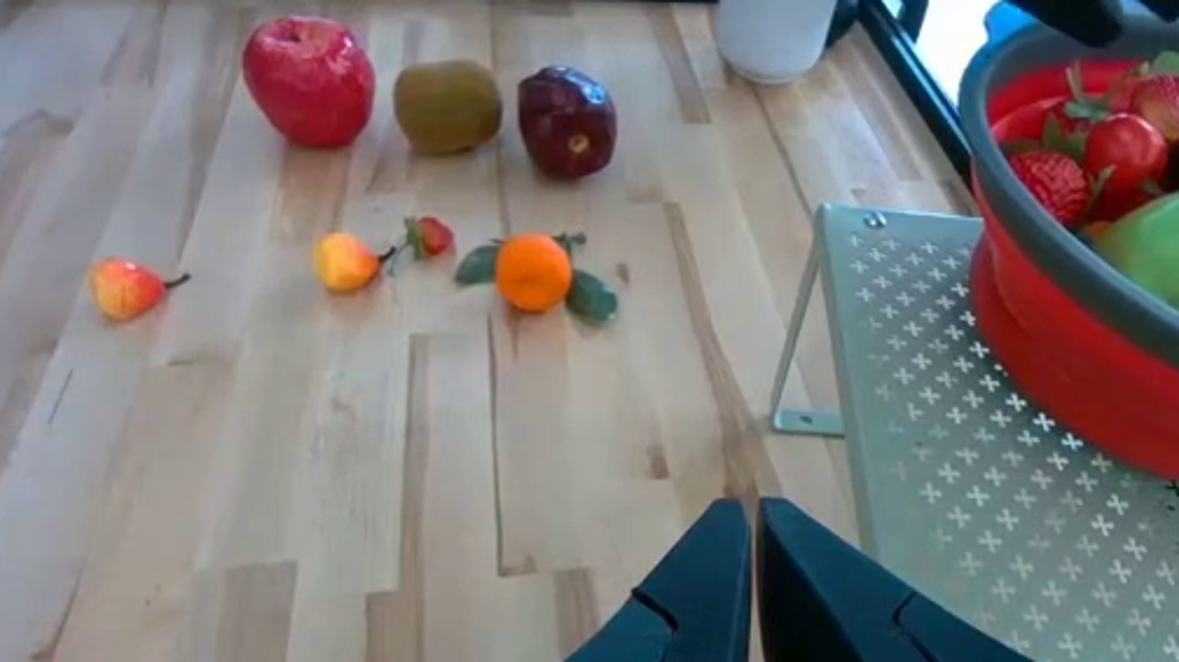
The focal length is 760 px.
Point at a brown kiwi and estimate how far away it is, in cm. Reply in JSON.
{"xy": [447, 99], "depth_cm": 48.7}
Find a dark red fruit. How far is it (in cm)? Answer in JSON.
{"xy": [567, 111], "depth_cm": 48.6}
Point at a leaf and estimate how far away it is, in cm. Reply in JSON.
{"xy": [593, 298], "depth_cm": 45.1}
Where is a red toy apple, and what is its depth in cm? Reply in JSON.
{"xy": [307, 66], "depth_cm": 47.5}
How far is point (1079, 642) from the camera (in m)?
0.210
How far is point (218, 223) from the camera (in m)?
0.462
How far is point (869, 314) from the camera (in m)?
0.284
